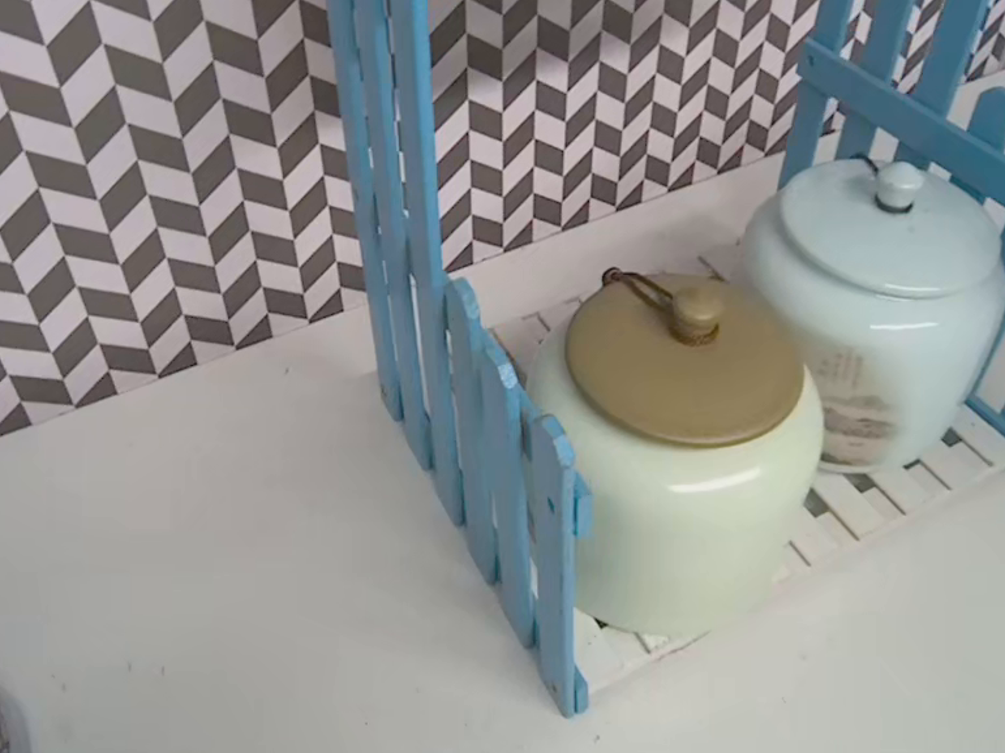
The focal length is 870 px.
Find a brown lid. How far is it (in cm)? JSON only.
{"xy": [681, 355], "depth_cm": 36.2}
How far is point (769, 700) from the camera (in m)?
0.391
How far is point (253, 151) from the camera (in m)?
0.498
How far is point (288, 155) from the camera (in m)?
0.511
